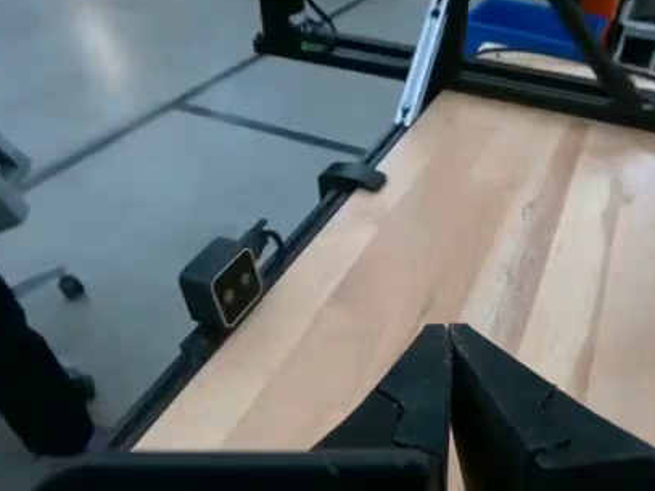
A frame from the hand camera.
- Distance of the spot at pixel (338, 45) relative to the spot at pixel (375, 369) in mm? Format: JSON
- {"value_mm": 521}
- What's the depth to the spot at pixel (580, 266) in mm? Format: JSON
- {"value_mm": 392}
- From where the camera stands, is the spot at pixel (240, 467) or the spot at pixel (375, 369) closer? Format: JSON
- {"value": "spot at pixel (240, 467)"}
